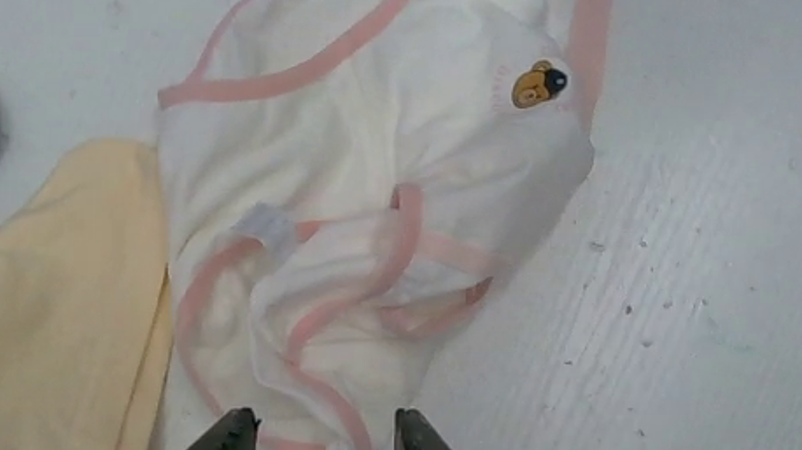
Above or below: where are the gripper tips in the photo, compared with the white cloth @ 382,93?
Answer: Below.
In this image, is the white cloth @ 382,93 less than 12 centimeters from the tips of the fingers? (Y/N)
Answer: N.
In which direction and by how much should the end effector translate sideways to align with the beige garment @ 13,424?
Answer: Left: 12.5 centimeters.
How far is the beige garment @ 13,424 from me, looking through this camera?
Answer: 25.8 centimeters.
